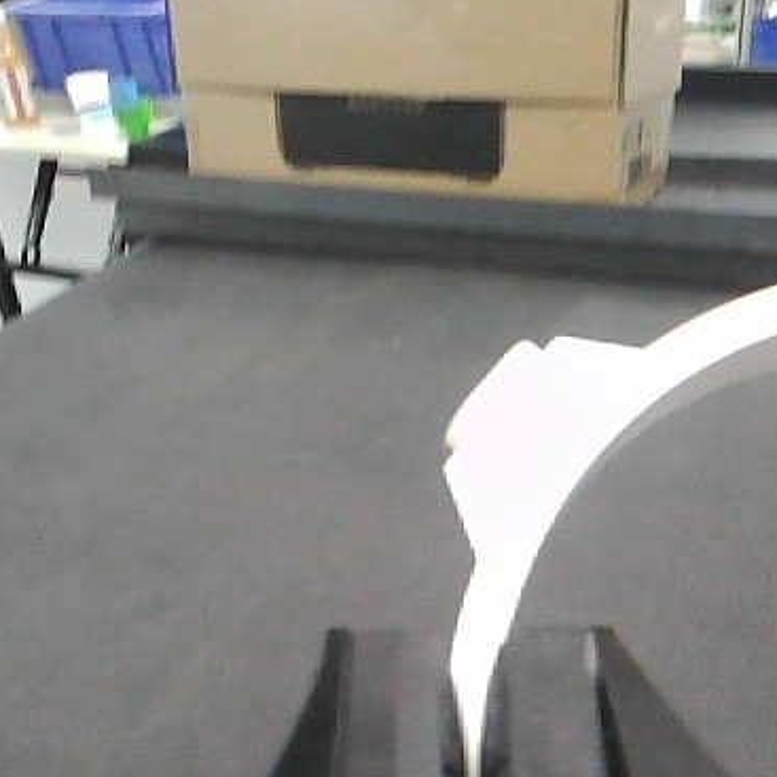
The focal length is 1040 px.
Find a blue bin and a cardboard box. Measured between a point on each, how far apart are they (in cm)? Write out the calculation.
Blue bin: pixel (104, 20), depth ≈ 169.9 cm
Cardboard box: pixel (515, 73), depth ≈ 96.5 cm
Offset in the image plane ≈ 71.0 cm
Depth offset = 169.9 - 96.5 = 73.4 cm
Straight-line distance = √(offset in the image plane² + depth offset²) = √(71.0² + 73.4²) = 102.1 cm
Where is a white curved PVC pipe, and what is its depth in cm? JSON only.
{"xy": [551, 411], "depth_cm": 12.6}
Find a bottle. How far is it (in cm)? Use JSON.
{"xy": [11, 73], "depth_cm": 172.0}
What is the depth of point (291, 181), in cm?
106.9
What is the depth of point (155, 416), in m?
0.823
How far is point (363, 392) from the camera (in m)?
0.835
